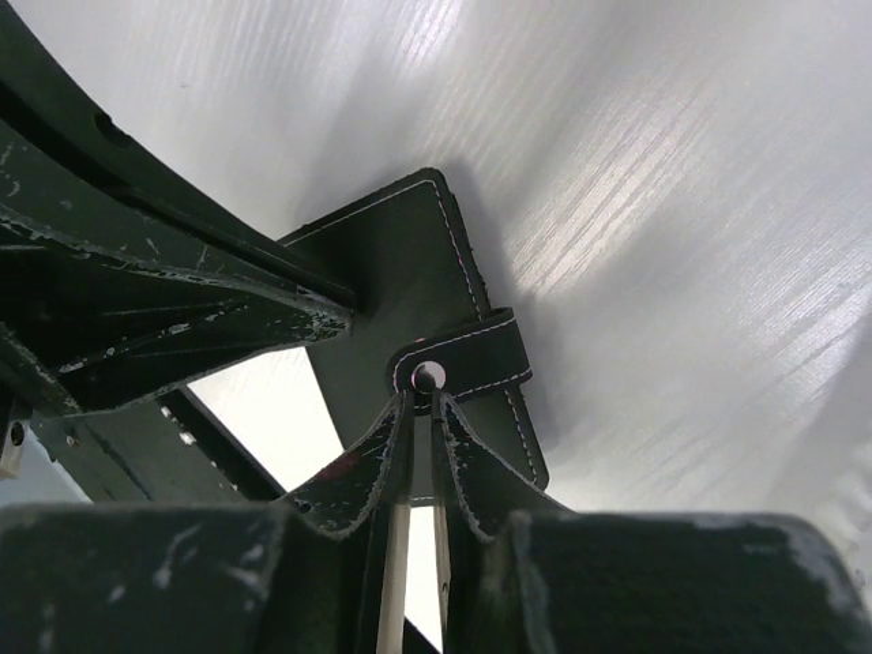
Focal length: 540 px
- the small strap located at (483,357) separation from fingertips: 2.2 cm
- the silver snap located at (428,375) separation from fingertips: 0.8 cm
